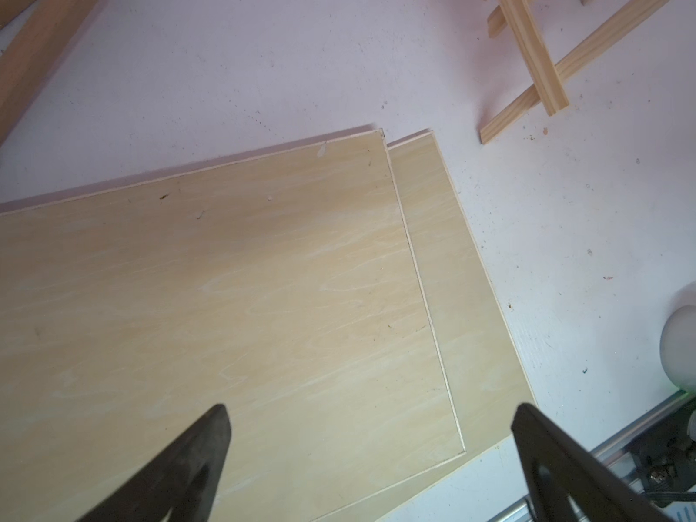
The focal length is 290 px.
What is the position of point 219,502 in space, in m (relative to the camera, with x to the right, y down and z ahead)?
(-0.108, 0.193, 0.261)

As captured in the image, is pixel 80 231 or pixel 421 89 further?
pixel 421 89

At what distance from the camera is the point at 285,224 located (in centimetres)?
27.4

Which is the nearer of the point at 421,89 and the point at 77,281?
the point at 77,281

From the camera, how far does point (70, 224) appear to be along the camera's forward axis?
0.845 feet

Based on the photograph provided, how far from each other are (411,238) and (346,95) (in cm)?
14.9

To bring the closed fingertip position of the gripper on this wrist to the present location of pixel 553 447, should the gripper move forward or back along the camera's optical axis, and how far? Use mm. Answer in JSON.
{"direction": "back", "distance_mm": 24}

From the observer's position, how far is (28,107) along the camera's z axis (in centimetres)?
26.0

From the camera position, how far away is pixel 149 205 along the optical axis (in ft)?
0.858

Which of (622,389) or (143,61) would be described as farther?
(622,389)

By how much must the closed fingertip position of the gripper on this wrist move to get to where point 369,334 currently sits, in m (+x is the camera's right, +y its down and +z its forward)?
(0.014, 0.016, 0.183)

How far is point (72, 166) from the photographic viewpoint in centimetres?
26.3

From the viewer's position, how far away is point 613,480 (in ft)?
0.197

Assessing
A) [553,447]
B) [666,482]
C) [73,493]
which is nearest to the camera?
[553,447]

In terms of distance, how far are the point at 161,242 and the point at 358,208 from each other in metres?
0.173

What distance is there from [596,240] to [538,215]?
77mm

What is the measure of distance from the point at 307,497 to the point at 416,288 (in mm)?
203

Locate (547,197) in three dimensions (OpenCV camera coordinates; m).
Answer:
(0.221, -0.066, 0.305)

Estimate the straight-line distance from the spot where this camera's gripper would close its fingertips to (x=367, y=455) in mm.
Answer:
216

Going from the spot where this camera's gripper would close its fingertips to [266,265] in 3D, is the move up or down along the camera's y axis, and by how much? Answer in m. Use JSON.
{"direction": "up", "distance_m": 0.046}

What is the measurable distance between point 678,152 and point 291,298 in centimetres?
48.4

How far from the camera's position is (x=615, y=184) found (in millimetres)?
313

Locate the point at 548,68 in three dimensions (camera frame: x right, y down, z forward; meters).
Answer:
(0.158, -0.142, 0.215)

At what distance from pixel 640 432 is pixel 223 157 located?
0.521 meters

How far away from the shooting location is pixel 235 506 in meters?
0.262

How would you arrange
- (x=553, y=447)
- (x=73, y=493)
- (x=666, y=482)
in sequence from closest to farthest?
1. (x=553, y=447)
2. (x=73, y=493)
3. (x=666, y=482)

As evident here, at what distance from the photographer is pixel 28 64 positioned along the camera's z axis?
239mm
